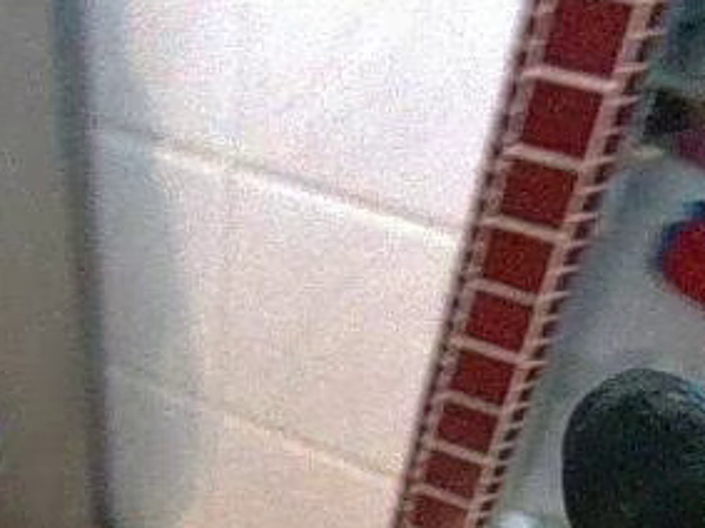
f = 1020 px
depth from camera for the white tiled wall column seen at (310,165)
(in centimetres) 68.3 centimetres.
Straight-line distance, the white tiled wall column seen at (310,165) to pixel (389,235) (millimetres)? 69 millimetres.
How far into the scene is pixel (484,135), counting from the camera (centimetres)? 62.4 centimetres.
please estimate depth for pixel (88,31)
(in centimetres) 69.6 centimetres.
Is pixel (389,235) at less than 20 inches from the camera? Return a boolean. False
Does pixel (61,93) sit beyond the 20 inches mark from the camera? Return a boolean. True
